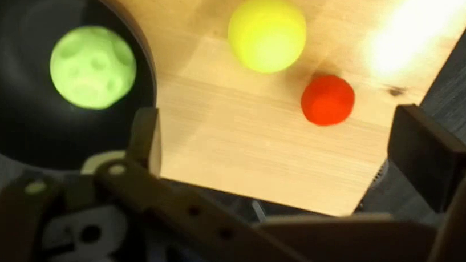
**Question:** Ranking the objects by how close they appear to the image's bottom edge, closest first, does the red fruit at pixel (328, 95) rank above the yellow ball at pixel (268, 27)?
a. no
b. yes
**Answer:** b.

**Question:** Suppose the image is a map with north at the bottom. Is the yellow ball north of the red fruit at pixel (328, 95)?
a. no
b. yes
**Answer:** a.

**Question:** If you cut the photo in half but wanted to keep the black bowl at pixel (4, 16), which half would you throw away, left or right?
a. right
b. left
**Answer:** a.

